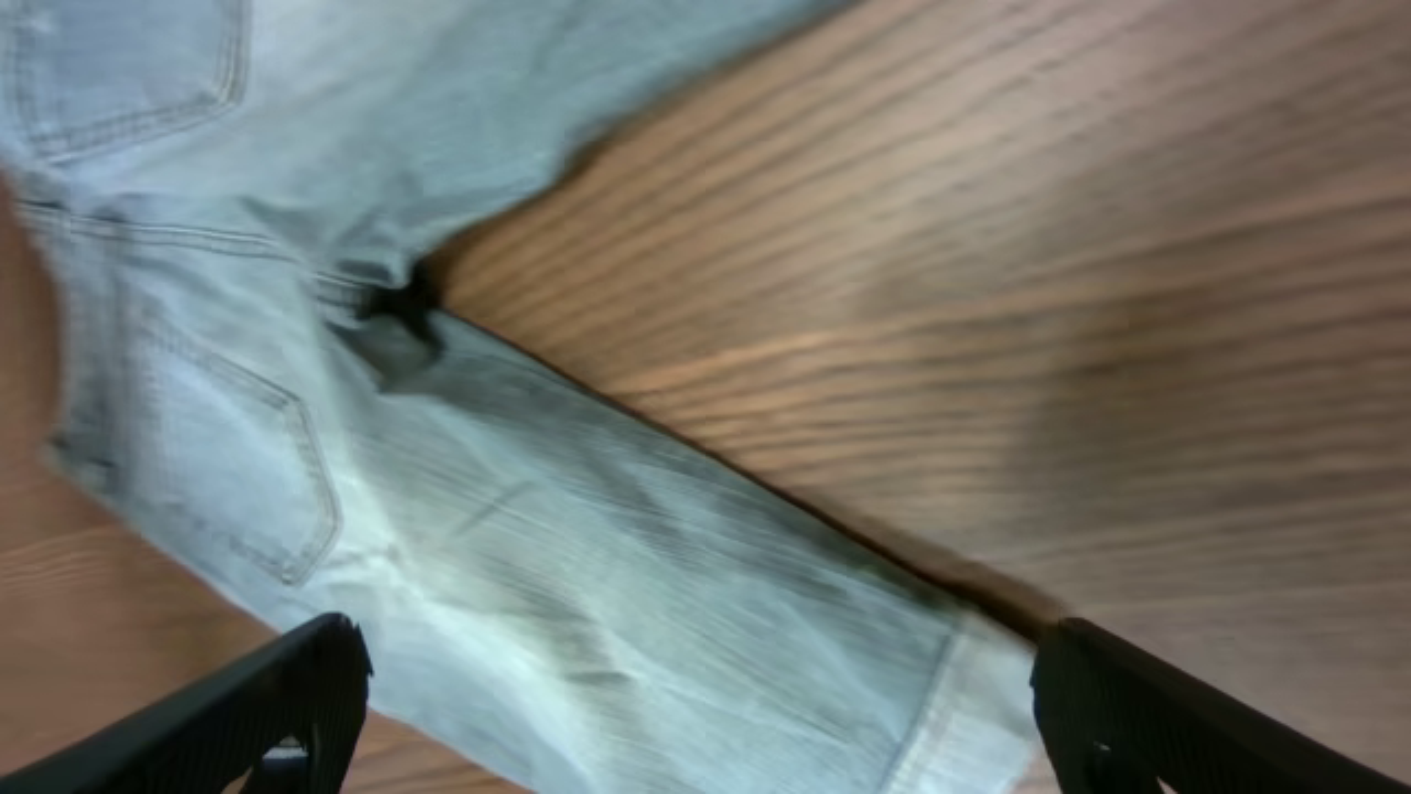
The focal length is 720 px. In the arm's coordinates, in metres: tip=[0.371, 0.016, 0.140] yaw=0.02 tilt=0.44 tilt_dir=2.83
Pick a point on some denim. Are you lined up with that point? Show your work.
Denim: pixel (640, 636)
Where the gripper would land: (892, 381)
Offset right in the image ≈ -0.093 m
Offset up in the image ≈ -0.121 m
Image right, in the arm's axes = (cos(yaw), sin(yaw)) = (cos(0.02), sin(0.02)) = (1.000, 0.020)
Image up, in the arm's axes = (-sin(yaw), cos(yaw)) = (-0.020, 1.000)
Move = offset right · image right + offset up · image up = -0.093 · (1.000, 0.020) + (-0.121) · (-0.020, 1.000) = (-0.091, -0.123) m
Goal = tip + move = (0.371, 0.016) + (-0.091, -0.123) = (0.280, -0.107) m
Distance to move = √((-0.091)² + (-0.123)²) = 0.153 m
Lined up (within 0.02 m)? 0.153 ≥ 0.02, so no
